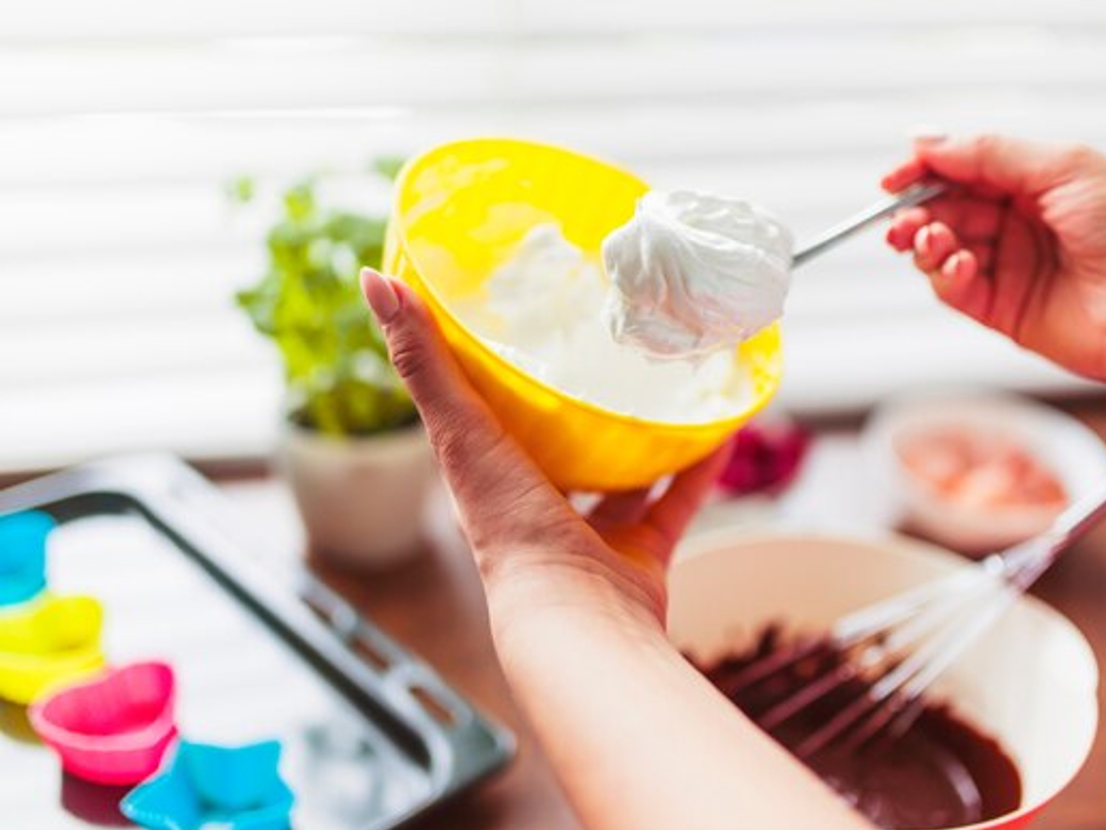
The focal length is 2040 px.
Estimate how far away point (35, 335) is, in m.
1.09
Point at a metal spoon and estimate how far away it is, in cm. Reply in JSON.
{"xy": [867, 219], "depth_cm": 84.1}
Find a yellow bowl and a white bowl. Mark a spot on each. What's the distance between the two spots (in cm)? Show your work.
Yellow bowl: at (479, 234), depth ≈ 83.6 cm
White bowl: at (978, 687), depth ≈ 92.6 cm
Offset across the image ≈ 29.3 cm
Depth offset = 92.6 − 83.6 = 9.0 cm
Total distance = √(offset across the image² + depth offset²) = √(29.3² + 9.0²) = 30.7 cm
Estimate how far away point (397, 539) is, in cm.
106.7
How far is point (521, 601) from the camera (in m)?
0.75
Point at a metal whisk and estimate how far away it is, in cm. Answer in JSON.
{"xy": [939, 616], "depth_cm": 93.6}
